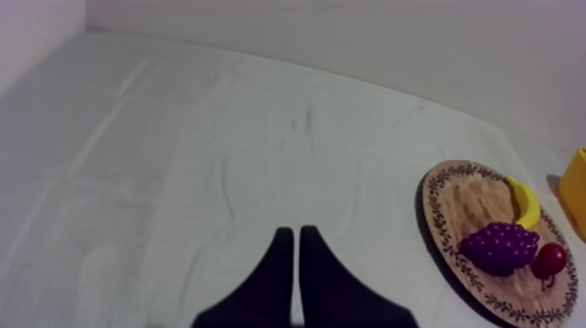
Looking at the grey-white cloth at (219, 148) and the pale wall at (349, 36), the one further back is the pale wall.
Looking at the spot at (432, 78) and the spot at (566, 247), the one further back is the spot at (432, 78).
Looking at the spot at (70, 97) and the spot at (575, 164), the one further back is the spot at (575, 164).
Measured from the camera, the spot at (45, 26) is 456 mm away.
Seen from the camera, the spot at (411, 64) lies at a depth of 655 mm.
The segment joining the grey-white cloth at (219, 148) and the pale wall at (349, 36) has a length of 374 mm.
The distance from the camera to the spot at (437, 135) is 586 mm.
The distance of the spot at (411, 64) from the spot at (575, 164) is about 420 mm.
